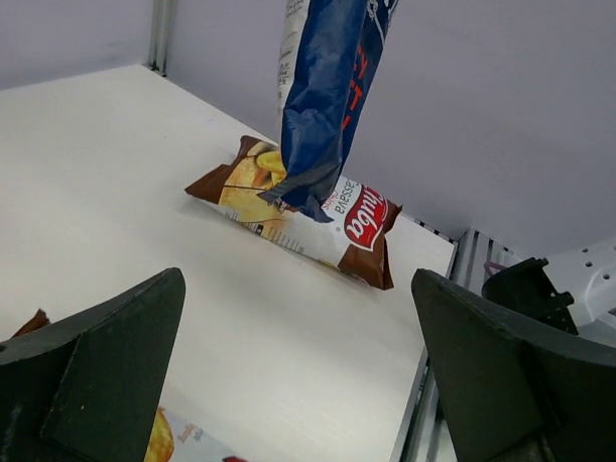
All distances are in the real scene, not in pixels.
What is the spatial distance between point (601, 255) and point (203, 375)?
0.399m

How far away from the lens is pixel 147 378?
11.6 cm

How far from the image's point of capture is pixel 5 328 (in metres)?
0.340

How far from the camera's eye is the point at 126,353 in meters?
0.102

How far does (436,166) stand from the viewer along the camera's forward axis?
2.320 feet

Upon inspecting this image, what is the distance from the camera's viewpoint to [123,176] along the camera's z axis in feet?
1.744

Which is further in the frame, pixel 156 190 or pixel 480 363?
pixel 156 190

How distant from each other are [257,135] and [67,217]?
0.381 metres

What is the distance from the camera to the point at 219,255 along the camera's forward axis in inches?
19.06

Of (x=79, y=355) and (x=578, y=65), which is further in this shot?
(x=578, y=65)

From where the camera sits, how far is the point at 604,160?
593 mm

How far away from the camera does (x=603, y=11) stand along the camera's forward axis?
0.511 m

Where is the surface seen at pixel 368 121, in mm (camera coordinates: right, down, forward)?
(111, -201, 720)

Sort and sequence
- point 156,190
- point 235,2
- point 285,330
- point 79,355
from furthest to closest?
point 235,2
point 156,190
point 285,330
point 79,355

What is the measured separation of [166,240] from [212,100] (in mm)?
476

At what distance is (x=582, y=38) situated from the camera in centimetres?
53.3

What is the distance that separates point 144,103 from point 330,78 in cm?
61.8

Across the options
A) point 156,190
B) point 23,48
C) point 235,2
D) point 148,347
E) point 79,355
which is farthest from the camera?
point 235,2

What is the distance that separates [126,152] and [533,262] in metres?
0.547

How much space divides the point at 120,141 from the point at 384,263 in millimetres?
426

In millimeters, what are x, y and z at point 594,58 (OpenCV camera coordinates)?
(395, -239, 537)

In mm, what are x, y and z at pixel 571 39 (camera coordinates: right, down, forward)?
(364, -264, 538)

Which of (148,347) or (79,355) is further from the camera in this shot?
(148,347)
